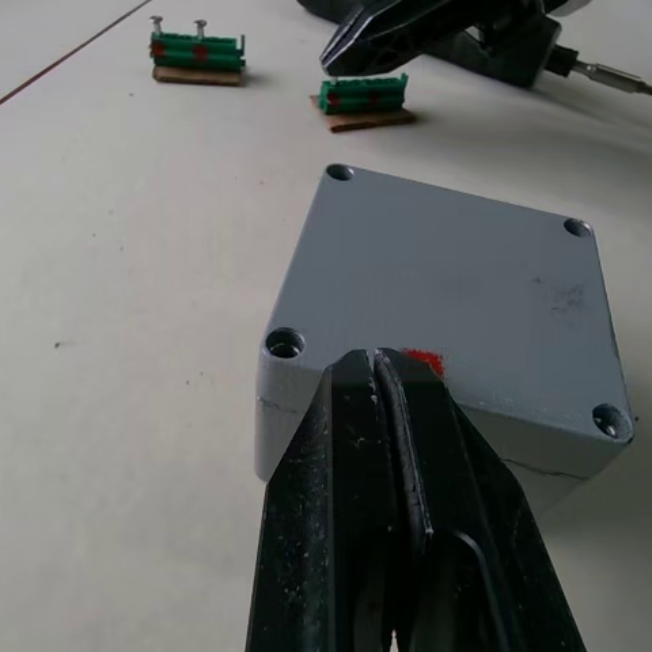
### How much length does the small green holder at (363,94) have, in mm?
44 mm

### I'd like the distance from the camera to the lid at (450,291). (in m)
0.120 m

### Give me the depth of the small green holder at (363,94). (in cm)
26.4 cm

